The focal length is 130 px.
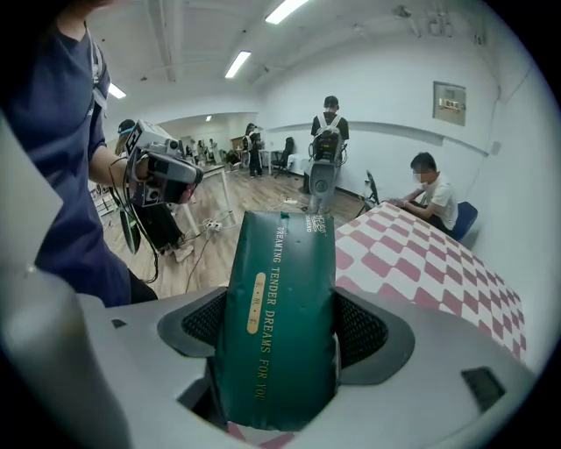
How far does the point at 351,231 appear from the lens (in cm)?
44.7

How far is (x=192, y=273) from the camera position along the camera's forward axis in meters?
1.18

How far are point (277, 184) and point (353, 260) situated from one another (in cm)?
326.7

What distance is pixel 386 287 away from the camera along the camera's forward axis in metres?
0.26

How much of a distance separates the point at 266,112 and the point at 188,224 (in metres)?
4.35

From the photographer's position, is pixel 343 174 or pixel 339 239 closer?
pixel 339 239

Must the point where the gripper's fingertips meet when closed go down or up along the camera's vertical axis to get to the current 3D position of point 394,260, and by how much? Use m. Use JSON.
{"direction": "down", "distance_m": 0.061}

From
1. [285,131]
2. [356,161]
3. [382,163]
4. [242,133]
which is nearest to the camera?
[382,163]

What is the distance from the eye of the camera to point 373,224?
1.572 feet

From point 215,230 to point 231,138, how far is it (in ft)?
17.95

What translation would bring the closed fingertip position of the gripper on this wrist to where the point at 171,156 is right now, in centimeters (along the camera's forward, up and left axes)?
(9.9, 18.7, 20.9)

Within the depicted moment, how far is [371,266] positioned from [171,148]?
55.6 cm

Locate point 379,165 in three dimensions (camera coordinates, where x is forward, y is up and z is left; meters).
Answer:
(1.940, 1.046, -1.817)

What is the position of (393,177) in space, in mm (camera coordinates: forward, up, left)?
(1826, 798, -1989)

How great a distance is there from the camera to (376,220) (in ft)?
1.64

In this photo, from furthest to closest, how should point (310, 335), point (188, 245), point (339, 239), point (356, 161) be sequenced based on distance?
point (356, 161) → point (188, 245) → point (339, 239) → point (310, 335)

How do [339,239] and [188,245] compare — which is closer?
[339,239]

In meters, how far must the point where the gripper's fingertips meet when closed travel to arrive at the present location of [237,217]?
2.07

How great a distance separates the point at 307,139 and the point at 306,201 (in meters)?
1.84

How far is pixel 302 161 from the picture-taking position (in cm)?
223.7

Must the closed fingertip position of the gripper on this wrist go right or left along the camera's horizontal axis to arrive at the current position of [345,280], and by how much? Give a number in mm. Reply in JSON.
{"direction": "right", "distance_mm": 169}

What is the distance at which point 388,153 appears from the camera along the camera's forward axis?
171.8cm

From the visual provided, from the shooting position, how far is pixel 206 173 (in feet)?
4.83

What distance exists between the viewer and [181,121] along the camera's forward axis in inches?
144.45

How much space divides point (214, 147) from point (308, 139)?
12.972 ft

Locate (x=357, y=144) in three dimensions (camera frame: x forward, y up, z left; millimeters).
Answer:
(2118, 1525, -1503)
